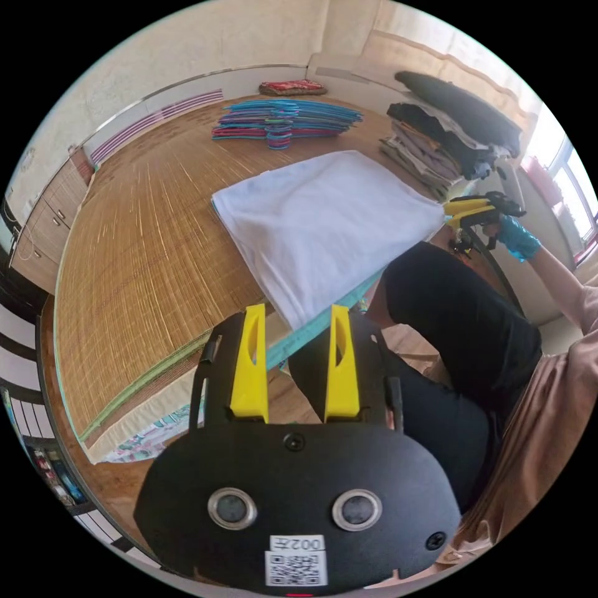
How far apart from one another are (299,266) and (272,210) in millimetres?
136

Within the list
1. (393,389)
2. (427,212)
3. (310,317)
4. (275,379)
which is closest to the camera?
(393,389)

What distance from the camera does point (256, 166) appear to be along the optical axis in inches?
15.33

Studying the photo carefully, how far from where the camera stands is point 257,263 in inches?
9.78

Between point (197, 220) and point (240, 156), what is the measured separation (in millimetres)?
303

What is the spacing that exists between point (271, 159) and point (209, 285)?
42.3 centimetres

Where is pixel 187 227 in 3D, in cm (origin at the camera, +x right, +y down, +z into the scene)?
(-24.3, -16.3, 30.6)

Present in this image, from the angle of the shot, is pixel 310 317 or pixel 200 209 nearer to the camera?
pixel 310 317

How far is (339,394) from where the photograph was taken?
0.07 m

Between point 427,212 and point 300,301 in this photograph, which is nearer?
point 300,301

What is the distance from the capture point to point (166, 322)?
23.7 centimetres

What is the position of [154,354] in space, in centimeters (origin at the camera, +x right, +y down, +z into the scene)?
(-23.7, 8.0, 21.5)

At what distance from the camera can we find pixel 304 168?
0.35 meters

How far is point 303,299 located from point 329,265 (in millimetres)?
66

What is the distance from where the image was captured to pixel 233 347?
8.5cm

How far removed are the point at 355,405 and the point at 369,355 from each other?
0.03 meters

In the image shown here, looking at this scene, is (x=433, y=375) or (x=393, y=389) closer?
(x=393, y=389)

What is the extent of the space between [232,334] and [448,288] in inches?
14.79

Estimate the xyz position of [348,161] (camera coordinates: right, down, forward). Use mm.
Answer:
(121, -374, 364)

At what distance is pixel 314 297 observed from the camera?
0.23m

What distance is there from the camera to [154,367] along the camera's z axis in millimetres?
208

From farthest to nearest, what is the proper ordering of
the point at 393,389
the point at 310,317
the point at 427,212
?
the point at 427,212, the point at 310,317, the point at 393,389

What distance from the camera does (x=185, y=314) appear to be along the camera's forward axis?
0.25 m
